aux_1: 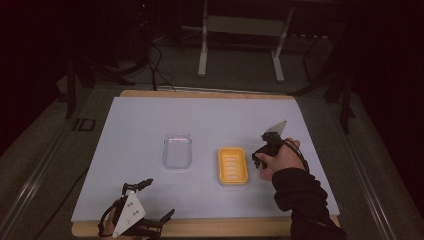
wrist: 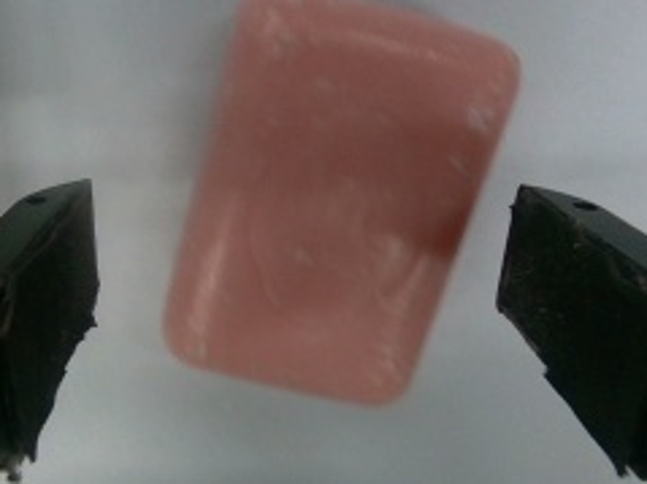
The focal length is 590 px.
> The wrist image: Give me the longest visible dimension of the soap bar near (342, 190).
2.9 in
